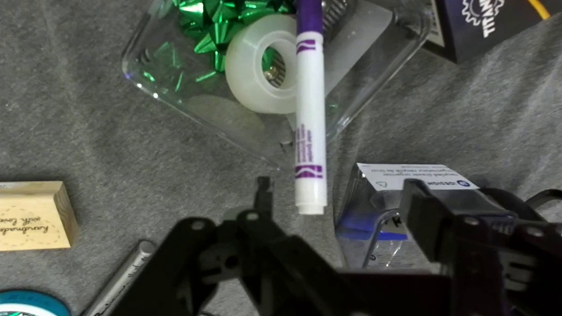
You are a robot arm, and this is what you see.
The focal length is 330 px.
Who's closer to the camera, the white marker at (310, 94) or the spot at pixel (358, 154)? white marker at (310, 94)
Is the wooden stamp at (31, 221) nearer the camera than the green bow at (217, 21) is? nope
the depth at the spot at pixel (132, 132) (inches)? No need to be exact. 9
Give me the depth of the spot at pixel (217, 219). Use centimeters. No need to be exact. 29
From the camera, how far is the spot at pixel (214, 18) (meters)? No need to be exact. 0.18
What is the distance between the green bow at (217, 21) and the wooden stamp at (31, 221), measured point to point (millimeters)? 194
